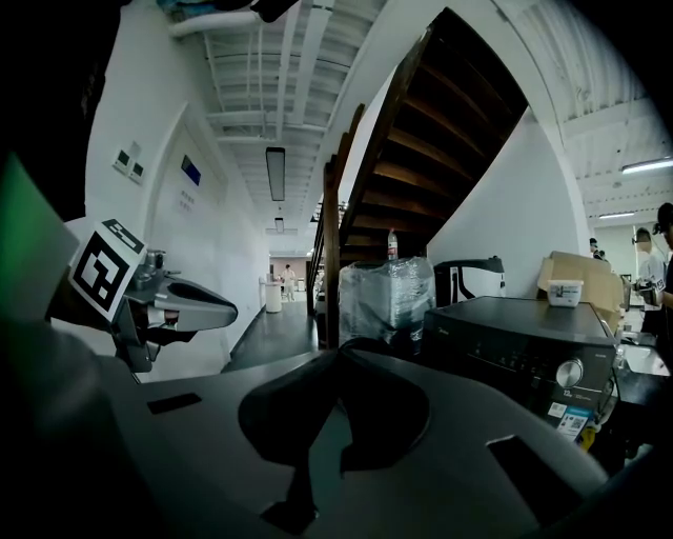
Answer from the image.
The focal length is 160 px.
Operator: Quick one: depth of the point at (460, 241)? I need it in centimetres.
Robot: 158.1cm
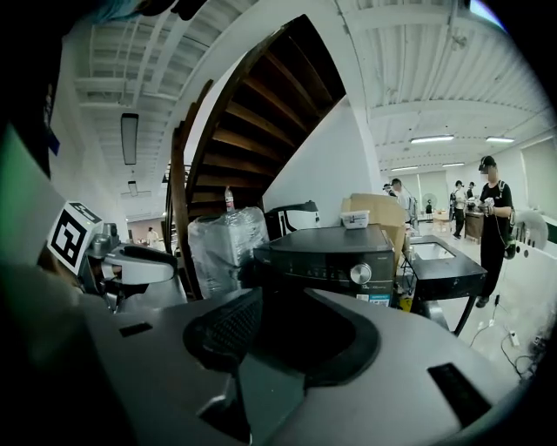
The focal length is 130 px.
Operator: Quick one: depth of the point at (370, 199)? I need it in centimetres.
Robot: 110.1cm
